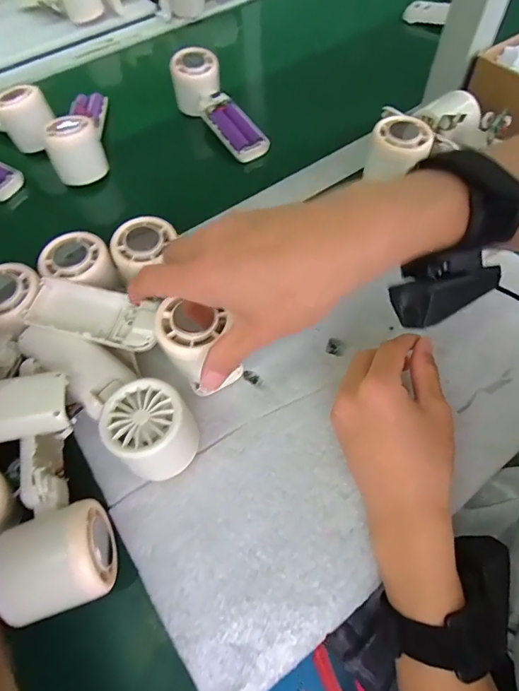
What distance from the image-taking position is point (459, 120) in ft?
1.30

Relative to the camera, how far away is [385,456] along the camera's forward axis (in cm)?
24.6

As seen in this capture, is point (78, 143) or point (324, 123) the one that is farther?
point (324, 123)

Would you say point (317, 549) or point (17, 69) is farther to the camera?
point (17, 69)

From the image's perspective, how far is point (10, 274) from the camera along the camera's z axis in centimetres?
33.6

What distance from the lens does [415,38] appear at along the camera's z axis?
63.1 cm

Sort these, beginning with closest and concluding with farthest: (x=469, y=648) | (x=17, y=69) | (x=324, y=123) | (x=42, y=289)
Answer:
1. (x=469, y=648)
2. (x=42, y=289)
3. (x=17, y=69)
4. (x=324, y=123)

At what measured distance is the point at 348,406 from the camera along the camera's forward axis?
0.26 meters

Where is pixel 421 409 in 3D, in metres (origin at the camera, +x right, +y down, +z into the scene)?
(0.101, 0.040, 0.257)

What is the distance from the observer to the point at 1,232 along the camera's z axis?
534 millimetres

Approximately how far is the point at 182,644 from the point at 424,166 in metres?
0.31

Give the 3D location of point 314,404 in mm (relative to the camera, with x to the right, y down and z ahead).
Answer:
(43, 46, 320)

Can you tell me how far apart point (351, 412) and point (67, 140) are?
0.41 metres

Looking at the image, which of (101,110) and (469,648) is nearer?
(469,648)

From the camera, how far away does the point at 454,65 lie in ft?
1.95

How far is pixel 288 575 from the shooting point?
26.3 centimetres

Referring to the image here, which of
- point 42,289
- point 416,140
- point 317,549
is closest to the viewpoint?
point 317,549

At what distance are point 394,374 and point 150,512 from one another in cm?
18.9

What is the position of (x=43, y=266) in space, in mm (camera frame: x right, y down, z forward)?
(-182, -67, 346)

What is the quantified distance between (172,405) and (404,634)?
19.3 centimetres

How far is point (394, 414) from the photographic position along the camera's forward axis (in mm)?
248

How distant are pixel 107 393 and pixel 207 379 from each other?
8.7cm

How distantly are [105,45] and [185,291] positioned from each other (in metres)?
0.59
